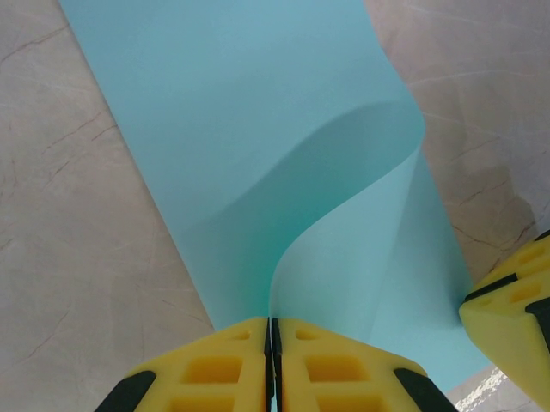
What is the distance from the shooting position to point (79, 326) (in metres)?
0.10

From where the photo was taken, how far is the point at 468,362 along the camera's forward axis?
0.13m

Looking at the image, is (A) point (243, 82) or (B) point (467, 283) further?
(B) point (467, 283)

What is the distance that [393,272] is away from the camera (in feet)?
0.41

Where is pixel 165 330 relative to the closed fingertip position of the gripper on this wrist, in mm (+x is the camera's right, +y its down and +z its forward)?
(-34, 4, 14)

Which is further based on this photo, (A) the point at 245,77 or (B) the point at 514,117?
(B) the point at 514,117

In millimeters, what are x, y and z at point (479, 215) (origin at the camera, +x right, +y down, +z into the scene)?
(83, 3, 132)

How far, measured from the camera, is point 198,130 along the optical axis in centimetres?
10.8

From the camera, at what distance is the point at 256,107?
0.11 meters

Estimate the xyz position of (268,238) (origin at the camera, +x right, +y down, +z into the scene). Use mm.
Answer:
(-1, 10, 114)

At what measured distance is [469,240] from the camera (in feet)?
0.43

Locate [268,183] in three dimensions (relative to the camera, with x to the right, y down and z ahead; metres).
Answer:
(-0.001, -0.008, 0.113)

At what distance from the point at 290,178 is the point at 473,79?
8.4 centimetres

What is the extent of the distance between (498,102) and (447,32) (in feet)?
0.11

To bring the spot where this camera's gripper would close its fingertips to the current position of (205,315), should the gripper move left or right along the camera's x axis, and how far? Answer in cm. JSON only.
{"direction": "left", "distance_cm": 2.2}

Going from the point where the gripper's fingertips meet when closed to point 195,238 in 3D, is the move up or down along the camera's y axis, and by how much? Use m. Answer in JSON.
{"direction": "up", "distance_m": 0.025}

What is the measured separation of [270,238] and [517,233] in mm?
103

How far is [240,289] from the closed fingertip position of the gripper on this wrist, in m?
0.02

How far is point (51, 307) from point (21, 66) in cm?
7.1

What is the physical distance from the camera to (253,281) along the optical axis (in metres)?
0.11

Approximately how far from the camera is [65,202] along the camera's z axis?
100mm

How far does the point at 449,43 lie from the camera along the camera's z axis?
0.13 m

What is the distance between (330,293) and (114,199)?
77mm

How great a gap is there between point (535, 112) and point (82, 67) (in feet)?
0.56
